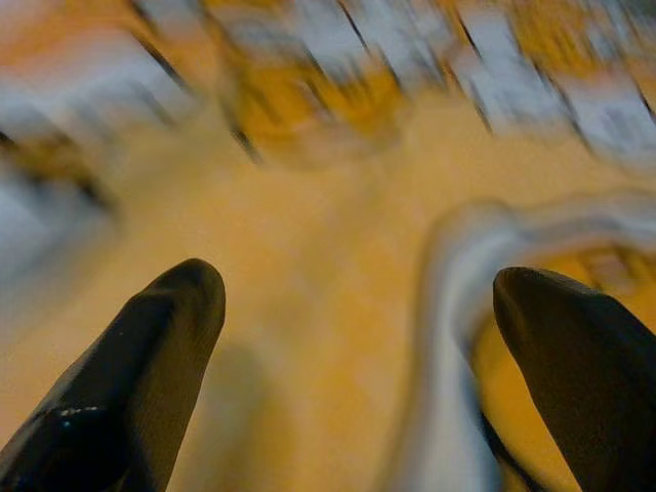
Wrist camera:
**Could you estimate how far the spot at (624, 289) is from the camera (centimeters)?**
Depth: 19.5 centimeters.

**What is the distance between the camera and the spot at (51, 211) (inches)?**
Roughly 6.2 inches from the viewpoint.

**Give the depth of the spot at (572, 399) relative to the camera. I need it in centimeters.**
Close to 7.5 centimeters.

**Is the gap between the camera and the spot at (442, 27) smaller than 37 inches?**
Yep

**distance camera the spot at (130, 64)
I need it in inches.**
It's roughly 9.8 inches from the lens.

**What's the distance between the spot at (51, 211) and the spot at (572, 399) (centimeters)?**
Estimated: 17.4 centimeters.

